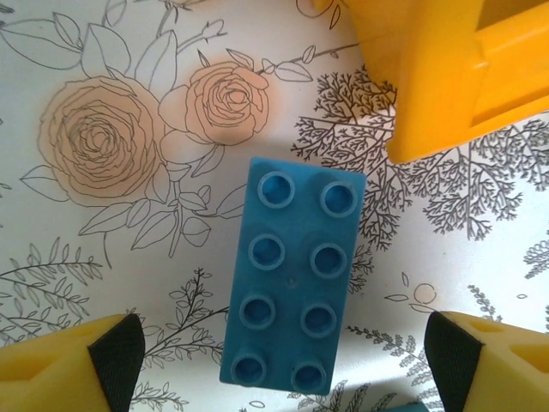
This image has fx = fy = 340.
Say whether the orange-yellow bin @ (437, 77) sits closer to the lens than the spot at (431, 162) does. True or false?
True
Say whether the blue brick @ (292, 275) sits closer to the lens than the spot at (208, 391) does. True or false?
True
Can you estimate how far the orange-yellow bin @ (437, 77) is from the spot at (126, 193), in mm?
93 millimeters
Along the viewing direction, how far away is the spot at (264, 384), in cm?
9 centimeters
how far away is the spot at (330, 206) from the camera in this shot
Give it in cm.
9 centimeters
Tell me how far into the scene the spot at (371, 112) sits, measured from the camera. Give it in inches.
4 inches
